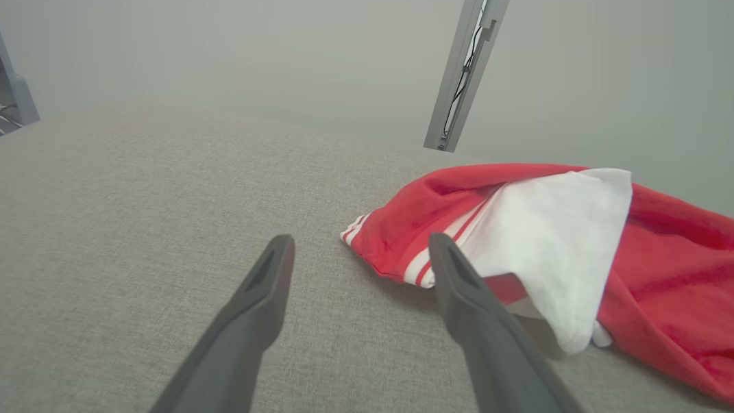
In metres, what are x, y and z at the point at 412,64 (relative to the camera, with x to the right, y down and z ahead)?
(0.084, -0.265, 0.633)

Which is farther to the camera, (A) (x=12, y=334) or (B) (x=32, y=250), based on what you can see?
(B) (x=32, y=250)

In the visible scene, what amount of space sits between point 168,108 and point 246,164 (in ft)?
0.603

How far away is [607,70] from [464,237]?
0.613 metres

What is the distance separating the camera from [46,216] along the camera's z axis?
0.226 metres

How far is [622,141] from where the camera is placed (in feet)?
2.223

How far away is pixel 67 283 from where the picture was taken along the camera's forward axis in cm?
18.8

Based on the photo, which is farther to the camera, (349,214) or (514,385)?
(349,214)

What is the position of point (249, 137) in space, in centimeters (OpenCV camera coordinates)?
(-13.1, -7.6, 37.5)

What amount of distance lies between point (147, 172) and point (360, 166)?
0.191 m

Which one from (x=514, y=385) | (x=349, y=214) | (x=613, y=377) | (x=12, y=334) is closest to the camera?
(x=514, y=385)

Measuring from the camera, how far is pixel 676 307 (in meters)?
0.217

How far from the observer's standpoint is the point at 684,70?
1.938ft

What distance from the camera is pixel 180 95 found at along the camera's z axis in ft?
2.303

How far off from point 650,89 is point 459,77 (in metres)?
0.358

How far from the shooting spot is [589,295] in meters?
0.191

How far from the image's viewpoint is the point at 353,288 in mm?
213

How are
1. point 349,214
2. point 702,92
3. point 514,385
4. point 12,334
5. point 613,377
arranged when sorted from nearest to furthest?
1. point 514,385
2. point 12,334
3. point 613,377
4. point 349,214
5. point 702,92

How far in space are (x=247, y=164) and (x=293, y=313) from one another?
6.84 inches

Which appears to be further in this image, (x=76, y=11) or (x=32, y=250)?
(x=76, y=11)

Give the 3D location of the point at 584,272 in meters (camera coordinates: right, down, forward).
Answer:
(0.125, 0.039, 0.195)

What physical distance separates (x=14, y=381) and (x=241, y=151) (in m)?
0.238

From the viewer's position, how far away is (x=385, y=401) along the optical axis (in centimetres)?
16.5
